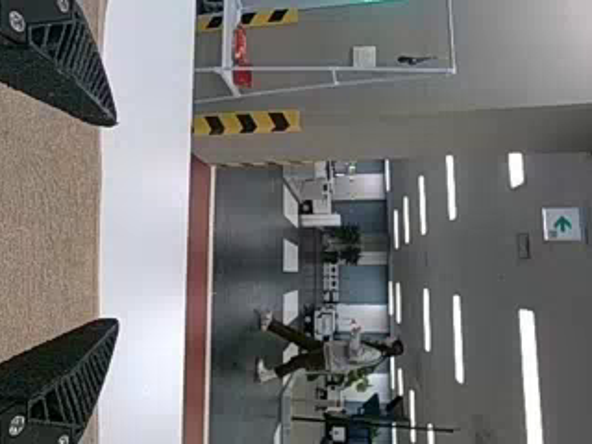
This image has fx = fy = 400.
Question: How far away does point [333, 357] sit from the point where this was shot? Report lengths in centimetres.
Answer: 557.4cm

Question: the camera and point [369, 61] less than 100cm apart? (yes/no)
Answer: No

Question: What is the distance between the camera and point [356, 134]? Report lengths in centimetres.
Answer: 241.7cm

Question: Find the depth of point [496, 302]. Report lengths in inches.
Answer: 182.3in

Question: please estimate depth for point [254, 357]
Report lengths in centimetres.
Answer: 462.7cm

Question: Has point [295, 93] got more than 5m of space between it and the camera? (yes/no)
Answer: No

